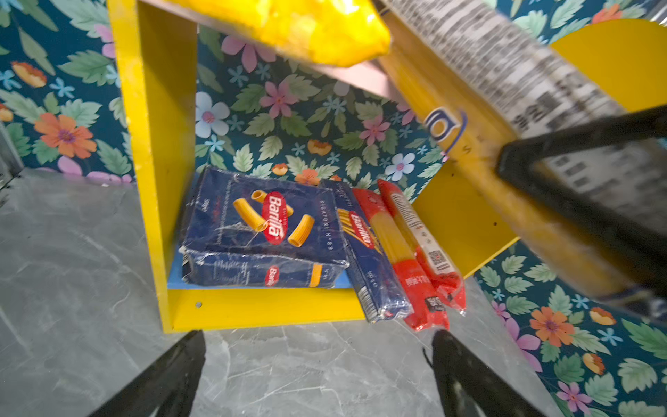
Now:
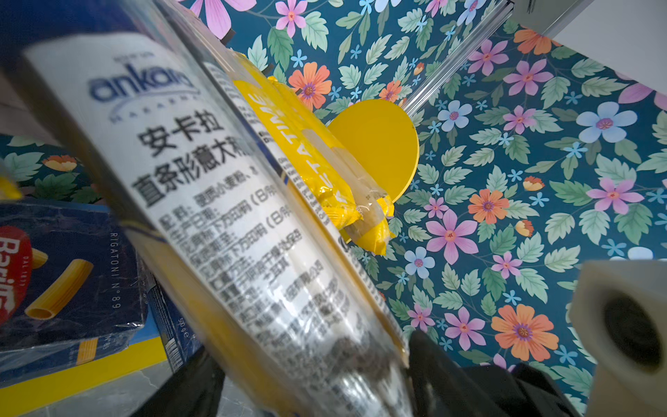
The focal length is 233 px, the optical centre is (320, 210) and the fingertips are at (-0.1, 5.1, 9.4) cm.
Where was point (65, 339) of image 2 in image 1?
[308, 259]
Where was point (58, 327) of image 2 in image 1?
[304, 251]
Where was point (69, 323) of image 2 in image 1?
[309, 250]
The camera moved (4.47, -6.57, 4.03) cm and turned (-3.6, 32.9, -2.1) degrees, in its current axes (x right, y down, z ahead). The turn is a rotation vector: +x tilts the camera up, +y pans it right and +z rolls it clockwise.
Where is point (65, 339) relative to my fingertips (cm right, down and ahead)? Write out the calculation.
Same point in image 1: (308, 259)
Lens distortion: small
Without the rotation = (308, 259) rotated by (3.6, -32.9, 2.1) degrees = (151, 250)
Shift in y = 250 - 339 = -89 px
Pixels from centre = 250 - 210 = 40 px
Depth = (focal length · move down - pixels from centre · move ahead) / shift = (233 · (-6.57) - 40 · 4.03) / (-89) = (-1530.81 - 161.2) / (-89) = -1692.01 / (-89) = 19.0 cm
Right of the camera ≈ -20.9 cm
Down from the camera ≈ 9.9 cm
Offset = (right, down, depth) - fingertips = (-20.9, 9.9, 19.0) - (-0.1, 5.1, 9.4) = (-20.8, 4.8, 9.6) cm
Between the fingers? no
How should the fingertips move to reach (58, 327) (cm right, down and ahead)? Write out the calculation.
Same point in image 1: (304, 251)
Lens distortion: small
Without the rotation = (304, 251) rotated by (3.6, -32.9, 2.1) degrees = (145, 240)
Shift in x = 145 - 58 = 87 px
Pixels from centre = 145 - 320 = -175 px
Depth = (focal length · move right - pixels from centre · move ahead) / shift = (233 · 4.47 - (-175) · 4.03) / 87 = (1041.51 - (-705.25)) / 87 = 1746.76 / 87 = 20.1 cm
Right of the camera ≈ -22.7 cm
Down from the camera ≈ 9.4 cm
Offset = (right, down, depth) - fingertips = (-22.7, 9.4, 20.1) - (-0.1, 5.1, 9.4) = (-22.6, 4.3, 10.7) cm
Between the fingers? no
